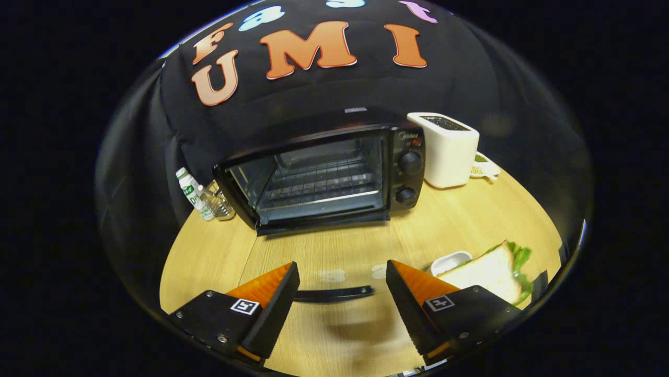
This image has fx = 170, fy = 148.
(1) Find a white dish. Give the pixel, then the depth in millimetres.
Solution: (450, 261), 184 millimetres
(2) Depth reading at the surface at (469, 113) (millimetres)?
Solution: 556
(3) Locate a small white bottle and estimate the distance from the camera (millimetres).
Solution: (192, 192), 329 millimetres
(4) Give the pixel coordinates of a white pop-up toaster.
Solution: (448, 150)
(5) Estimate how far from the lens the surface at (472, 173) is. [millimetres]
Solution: 374
